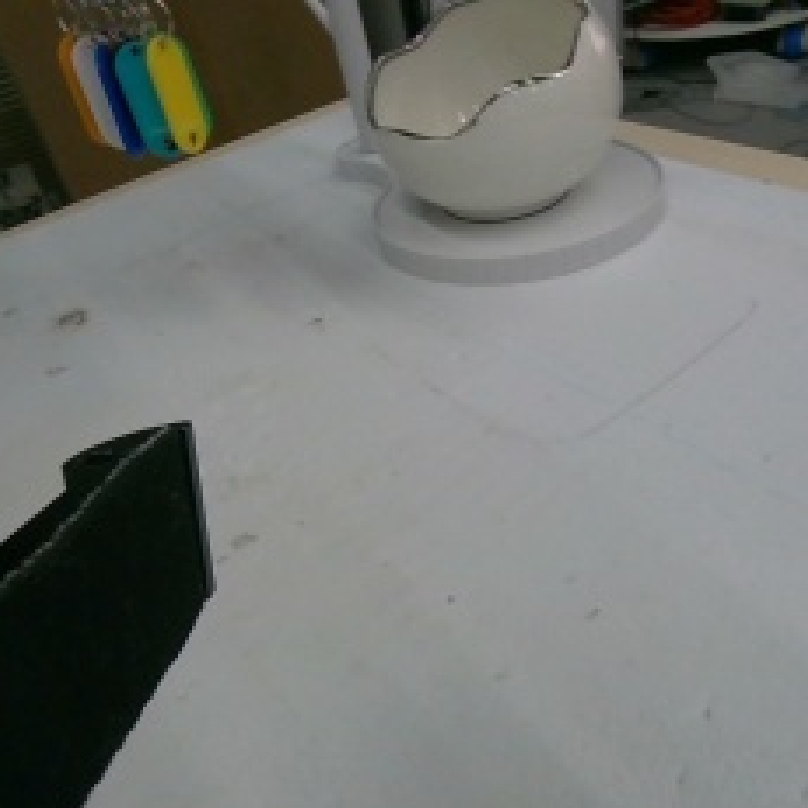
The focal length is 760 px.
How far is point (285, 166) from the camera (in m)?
0.577
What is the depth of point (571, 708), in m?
0.203
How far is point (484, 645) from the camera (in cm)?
22.3
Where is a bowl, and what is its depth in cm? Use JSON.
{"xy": [529, 148], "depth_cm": 36.1}
